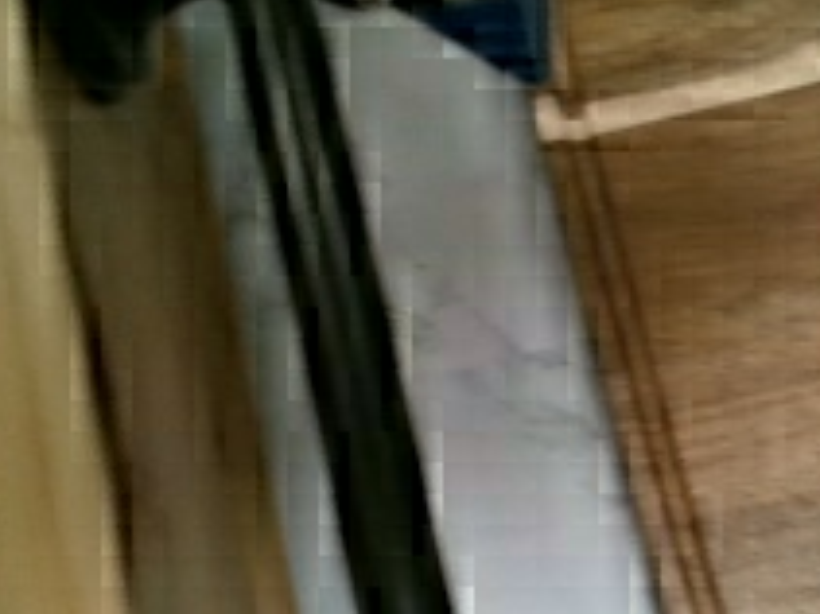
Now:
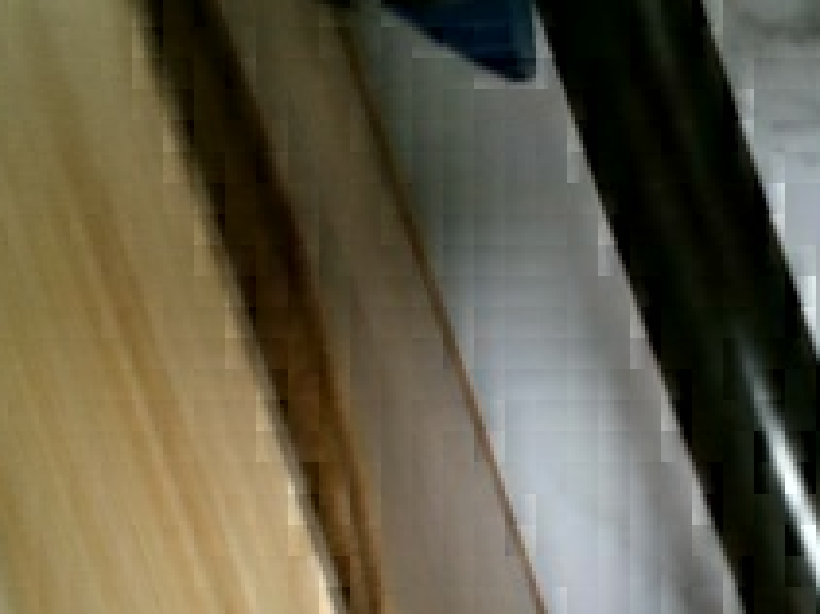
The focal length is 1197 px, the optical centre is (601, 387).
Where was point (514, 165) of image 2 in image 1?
hidden
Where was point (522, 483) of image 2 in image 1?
out of view
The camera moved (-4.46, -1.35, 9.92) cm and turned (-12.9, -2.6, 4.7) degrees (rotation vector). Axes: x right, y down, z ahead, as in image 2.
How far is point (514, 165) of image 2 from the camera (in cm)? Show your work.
In image 1: hidden, so can't triangulate
Estimated depth ≈ 24.7 cm
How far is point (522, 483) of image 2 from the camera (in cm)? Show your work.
In image 1: out of view, so can't triangulate
Estimated depth ≈ 24.7 cm
